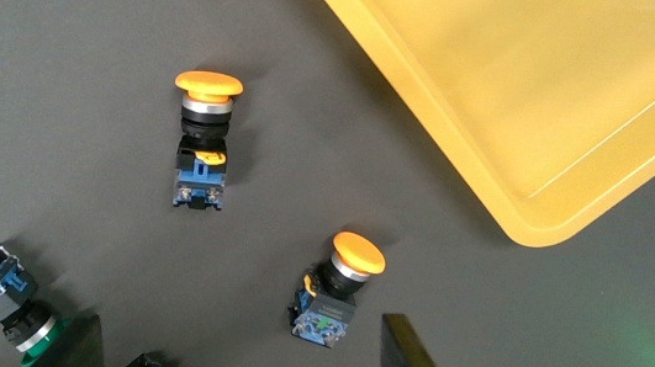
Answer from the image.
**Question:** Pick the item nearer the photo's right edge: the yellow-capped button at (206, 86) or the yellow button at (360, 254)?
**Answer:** the yellow button

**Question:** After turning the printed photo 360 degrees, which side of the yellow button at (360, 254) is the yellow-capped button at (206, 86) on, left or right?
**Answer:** left

